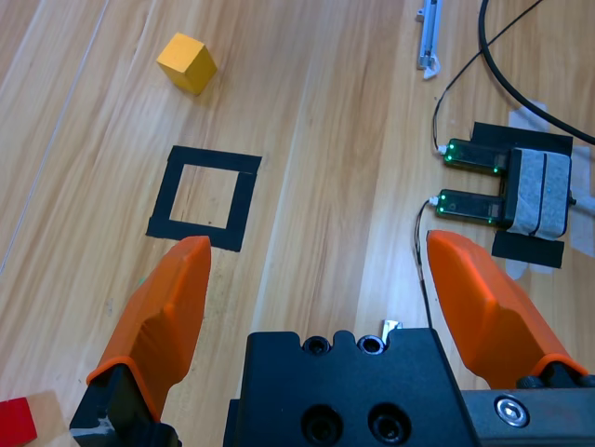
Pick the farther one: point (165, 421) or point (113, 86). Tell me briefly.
Probably point (113, 86).
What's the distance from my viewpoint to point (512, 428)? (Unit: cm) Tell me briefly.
The camera is 6.5 centimetres from point (512, 428).
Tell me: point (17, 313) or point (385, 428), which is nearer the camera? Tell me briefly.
Point (385, 428) sits closer.
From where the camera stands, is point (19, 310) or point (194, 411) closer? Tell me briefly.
Point (194, 411), it seems.
